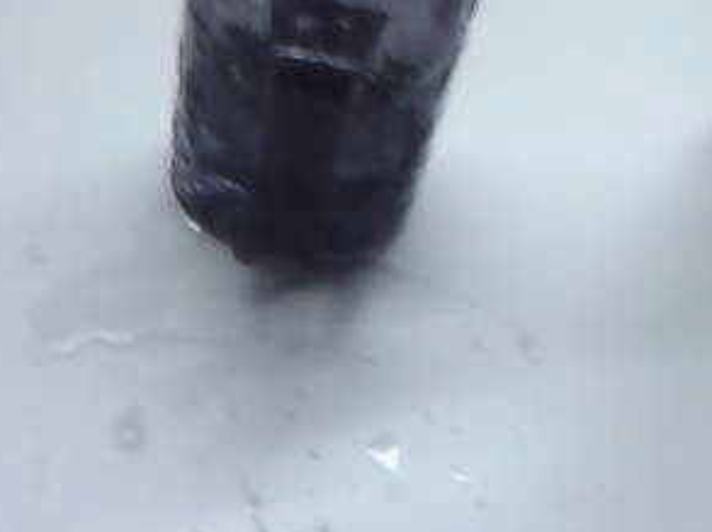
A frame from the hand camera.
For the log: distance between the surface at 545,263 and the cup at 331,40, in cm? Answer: 11.1
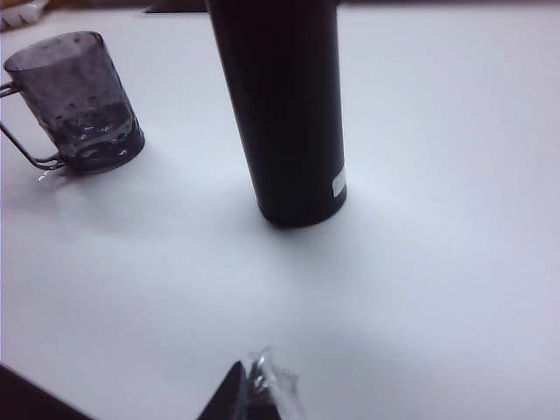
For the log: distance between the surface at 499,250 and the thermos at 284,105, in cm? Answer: 14.6
